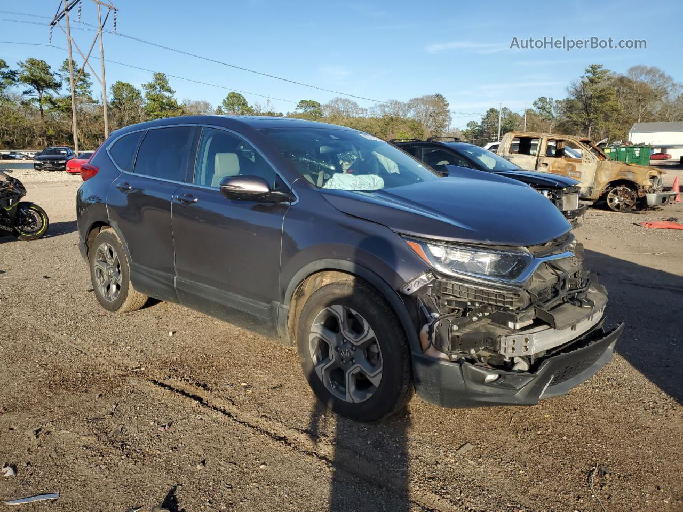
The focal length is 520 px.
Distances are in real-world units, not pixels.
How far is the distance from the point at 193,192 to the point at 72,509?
7.46 ft

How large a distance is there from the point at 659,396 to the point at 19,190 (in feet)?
33.4

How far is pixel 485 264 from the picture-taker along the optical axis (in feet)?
8.93

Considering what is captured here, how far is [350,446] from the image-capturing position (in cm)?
293

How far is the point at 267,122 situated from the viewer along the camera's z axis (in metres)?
4.07

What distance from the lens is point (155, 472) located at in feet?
8.87

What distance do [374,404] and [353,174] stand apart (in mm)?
1626

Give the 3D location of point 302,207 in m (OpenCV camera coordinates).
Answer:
(-0.25, -0.31, 3.30)

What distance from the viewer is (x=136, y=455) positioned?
2859mm

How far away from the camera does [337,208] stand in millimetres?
3156

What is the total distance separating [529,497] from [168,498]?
175 cm

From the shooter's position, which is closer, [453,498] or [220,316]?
[453,498]

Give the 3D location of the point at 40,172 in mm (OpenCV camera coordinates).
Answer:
(-17548, -4865, 30156)

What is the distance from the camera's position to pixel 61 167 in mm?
32031

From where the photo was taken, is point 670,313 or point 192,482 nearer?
point 192,482

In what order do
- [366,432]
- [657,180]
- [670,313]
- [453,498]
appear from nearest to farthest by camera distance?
[453,498]
[366,432]
[670,313]
[657,180]

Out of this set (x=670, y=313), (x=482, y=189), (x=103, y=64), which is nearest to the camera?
(x=482, y=189)

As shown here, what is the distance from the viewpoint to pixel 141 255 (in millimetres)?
4488

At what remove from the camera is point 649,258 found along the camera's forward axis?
777cm

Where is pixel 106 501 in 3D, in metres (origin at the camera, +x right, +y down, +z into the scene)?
(-1.13, 1.18, 2.48)

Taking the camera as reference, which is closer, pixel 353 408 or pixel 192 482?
pixel 192 482

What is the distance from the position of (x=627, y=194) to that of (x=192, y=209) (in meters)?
12.6

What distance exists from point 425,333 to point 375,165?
67.1 inches
